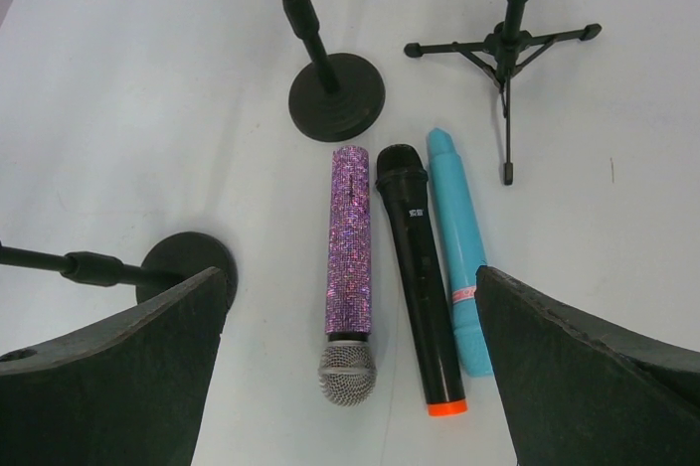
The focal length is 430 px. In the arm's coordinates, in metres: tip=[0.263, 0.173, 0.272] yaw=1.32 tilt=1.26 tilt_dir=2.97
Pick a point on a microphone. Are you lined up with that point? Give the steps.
Microphone: at (346, 366)
Where the gripper would land if lowered vertically: (419, 345)
Error right in the picture ~ -0.057 m
Error up in the picture ~ -0.018 m
Picture right, in the arm's axes = (cos(yaw), sin(yaw)) = (cos(1.32), sin(1.32)) = (0.248, 0.969)
Picture up, in the arm's axes = (-sin(yaw), cos(yaw)) = (-0.969, 0.248)
Move = error right * picture right + error up * picture up = -0.057 * (0.248, 0.969) + (-0.018) * (-0.969, 0.248) = (0.003, -0.060) m
Goal = tip + move = (0.263, 0.173) + (0.003, -0.060) = (0.266, 0.113) m
Length of the move = sqrt(0.003**2 + (-0.060)**2) = 0.060 m
Lined up (within 0.02 m)? 0.060 >= 0.02, so no
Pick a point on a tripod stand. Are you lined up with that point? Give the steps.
Tripod stand: at (507, 41)
Where the gripper would land if lowered vertically: (419, 345)
Error right in the picture ~ 0.097 m
Error up in the picture ~ 0.256 m
Picture right, in the arm's axes = (cos(yaw), sin(yaw)) = (cos(1.32), sin(1.32)) = (0.248, 0.969)
Picture up, in the arm's axes = (-sin(yaw), cos(yaw)) = (-0.969, 0.248)
Move = error right * picture right + error up * picture up = 0.097 * (0.248, 0.969) + 0.256 * (-0.969, 0.248) = (-0.224, 0.157) m
Goal = tip + move = (0.263, 0.173) + (-0.224, 0.157) = (0.039, 0.330) m
Length of the move = sqrt((-0.224)**2 + 0.157**2) = 0.274 m
Lined up (within 0.02 m)? 0.274 >= 0.02, so no
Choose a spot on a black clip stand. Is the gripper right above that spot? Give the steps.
Black clip stand: at (337, 93)
Where the gripper would land if lowered vertically: (419, 345)
Error right in the picture ~ -0.074 m
Error up in the picture ~ 0.268 m
Picture right, in the arm's axes = (cos(yaw), sin(yaw)) = (cos(1.32), sin(1.32)) = (0.248, 0.969)
Picture up, in the arm's axes = (-sin(yaw), cos(yaw)) = (-0.969, 0.248)
Move = error right * picture right + error up * picture up = -0.074 * (0.248, 0.969) + 0.268 * (-0.969, 0.248) = (-0.278, -0.005) m
Goal = tip + move = (0.263, 0.173) + (-0.278, -0.005) = (-0.015, 0.168) m
Length of the move = sqrt((-0.278)**2 + (-0.005)**2) = 0.278 m
Lined up (within 0.02 m)? 0.278 >= 0.02, so no
